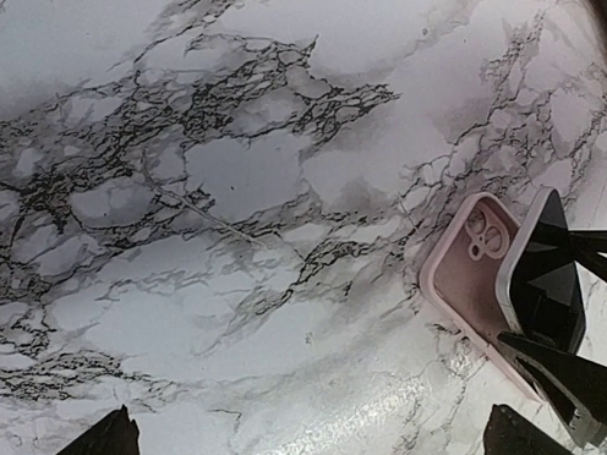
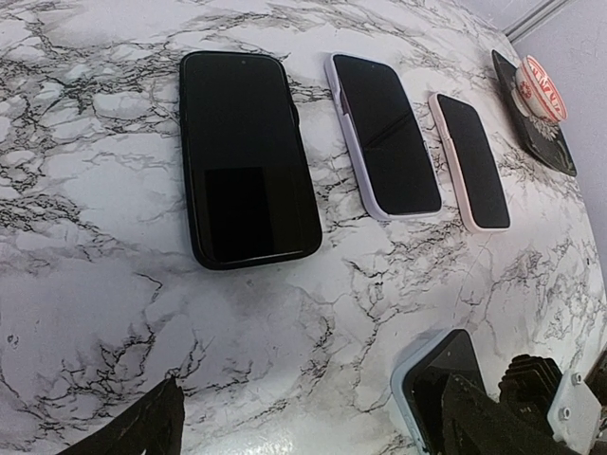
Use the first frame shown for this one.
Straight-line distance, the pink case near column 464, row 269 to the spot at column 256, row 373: 13.1 cm.
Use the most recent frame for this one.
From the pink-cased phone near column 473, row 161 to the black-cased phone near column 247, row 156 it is 22.1 cm.
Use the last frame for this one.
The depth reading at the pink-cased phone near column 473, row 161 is 28.1 cm.
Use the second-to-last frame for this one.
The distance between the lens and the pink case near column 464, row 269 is 22.8 cm.
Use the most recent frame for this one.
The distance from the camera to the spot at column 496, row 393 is 23.5 cm.
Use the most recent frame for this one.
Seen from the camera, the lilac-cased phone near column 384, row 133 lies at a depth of 23.5 cm.
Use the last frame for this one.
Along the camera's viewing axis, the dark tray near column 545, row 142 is 41.3 cm out.
